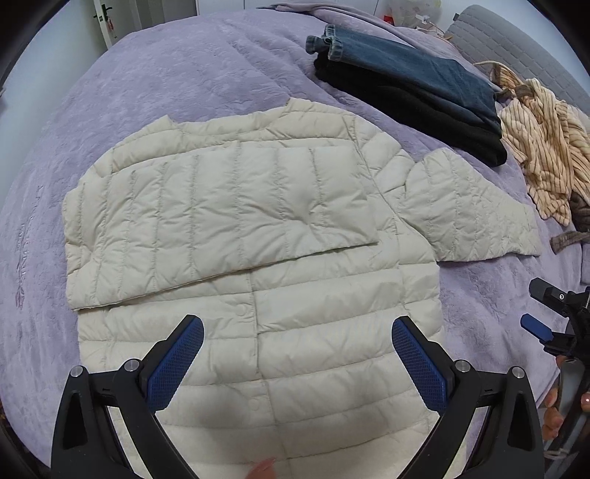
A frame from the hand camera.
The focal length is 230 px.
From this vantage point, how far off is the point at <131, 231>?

about 0.188 meters

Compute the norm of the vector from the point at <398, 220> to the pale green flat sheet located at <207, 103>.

I don't see the pale green flat sheet anywhere in the frame.

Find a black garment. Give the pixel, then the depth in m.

<424, 114>, 0.301 meters

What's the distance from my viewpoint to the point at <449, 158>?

about 0.233 meters

